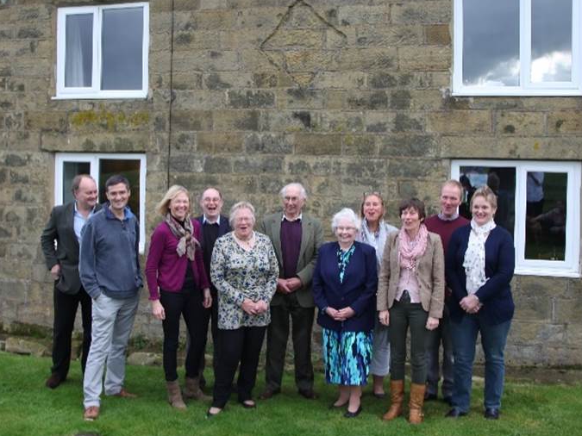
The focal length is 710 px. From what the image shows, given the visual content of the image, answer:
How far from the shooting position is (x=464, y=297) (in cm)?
610

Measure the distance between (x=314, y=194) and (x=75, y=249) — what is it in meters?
2.94

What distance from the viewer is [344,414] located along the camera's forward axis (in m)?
6.39

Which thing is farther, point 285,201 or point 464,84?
point 464,84

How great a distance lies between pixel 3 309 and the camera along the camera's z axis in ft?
32.4

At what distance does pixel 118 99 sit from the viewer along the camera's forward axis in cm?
920

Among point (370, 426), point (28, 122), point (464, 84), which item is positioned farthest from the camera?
point (28, 122)

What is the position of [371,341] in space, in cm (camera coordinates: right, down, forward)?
(71, 110, 638)

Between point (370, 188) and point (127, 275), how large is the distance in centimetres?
316

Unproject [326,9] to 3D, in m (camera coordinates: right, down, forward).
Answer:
(0.43, -2.52, 8.35)

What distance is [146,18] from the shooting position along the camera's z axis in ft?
29.9

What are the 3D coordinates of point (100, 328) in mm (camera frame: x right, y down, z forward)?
(-1723, 995, 6455)

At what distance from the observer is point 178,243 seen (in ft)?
20.7

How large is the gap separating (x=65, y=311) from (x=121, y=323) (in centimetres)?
75

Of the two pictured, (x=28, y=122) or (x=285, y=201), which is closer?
(x=285, y=201)

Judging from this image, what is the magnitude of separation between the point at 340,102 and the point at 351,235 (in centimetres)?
263

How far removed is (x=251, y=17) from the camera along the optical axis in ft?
28.4

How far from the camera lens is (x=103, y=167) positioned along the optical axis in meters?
9.53

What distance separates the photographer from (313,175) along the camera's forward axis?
27.8ft

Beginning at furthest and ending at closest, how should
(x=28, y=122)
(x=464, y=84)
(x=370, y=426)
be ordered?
(x=28, y=122) → (x=464, y=84) → (x=370, y=426)

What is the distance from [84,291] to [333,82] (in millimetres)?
3717

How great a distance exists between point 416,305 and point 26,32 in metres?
6.74

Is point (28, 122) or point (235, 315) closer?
point (235, 315)
